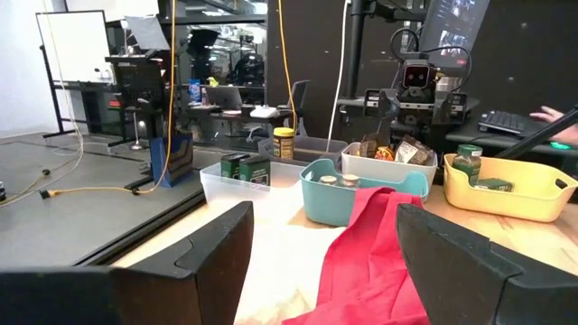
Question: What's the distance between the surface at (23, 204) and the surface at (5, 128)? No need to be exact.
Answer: 2.3 m

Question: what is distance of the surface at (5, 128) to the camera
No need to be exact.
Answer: 3.9 m

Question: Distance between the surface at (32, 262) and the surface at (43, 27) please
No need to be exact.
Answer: 3.6 m

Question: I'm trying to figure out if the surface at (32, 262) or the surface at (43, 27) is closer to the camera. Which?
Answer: The surface at (32, 262)

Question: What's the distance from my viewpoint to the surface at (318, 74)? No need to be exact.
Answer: 3.2 m

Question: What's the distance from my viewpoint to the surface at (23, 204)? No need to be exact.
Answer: 2.5 m

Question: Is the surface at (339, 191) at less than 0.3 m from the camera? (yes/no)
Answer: No

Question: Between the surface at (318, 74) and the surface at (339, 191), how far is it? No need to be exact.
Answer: 2.9 m

